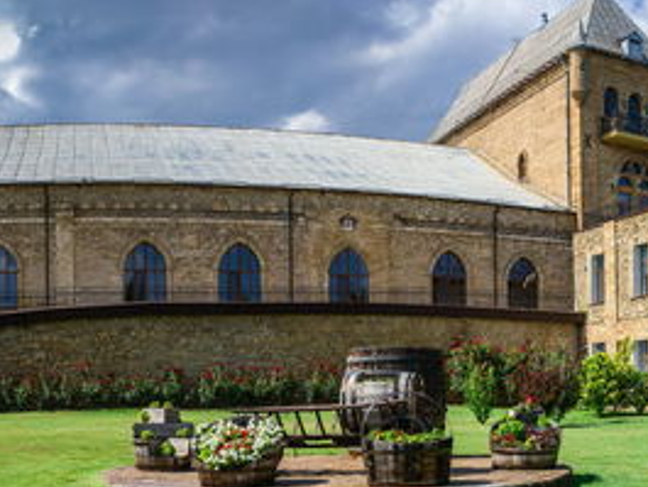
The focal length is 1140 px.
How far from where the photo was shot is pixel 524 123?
45.5 m

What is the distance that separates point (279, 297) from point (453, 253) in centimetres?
645

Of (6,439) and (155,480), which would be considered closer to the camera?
(155,480)

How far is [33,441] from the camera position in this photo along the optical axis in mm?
20533

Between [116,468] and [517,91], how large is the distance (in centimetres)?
3328

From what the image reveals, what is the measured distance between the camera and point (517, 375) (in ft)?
89.4

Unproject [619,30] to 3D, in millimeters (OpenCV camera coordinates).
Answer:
(11850, -8518, 45112)

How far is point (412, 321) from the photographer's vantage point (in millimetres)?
33937

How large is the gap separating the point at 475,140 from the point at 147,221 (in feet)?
59.8

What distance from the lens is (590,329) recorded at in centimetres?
3767

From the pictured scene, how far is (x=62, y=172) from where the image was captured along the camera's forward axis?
122 ft

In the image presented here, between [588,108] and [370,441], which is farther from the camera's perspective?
[588,108]

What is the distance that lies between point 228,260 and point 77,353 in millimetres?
7844

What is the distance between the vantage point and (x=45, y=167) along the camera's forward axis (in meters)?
37.6

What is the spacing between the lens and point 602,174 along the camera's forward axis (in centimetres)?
4223

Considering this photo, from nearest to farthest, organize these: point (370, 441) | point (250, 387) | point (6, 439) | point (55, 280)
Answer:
point (370, 441) → point (6, 439) → point (250, 387) → point (55, 280)

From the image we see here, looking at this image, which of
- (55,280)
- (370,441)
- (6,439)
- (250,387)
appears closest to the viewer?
(370,441)

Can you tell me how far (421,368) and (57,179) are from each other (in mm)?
22611

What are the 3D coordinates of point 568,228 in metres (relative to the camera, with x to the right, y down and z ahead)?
(8.86, -0.53, 41.09)

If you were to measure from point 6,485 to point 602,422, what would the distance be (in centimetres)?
1539

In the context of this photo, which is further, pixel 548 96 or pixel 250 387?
pixel 548 96

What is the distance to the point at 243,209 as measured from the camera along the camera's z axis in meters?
37.4

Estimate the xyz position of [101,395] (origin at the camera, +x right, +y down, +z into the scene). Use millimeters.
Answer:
(-5760, 3921, 29935)
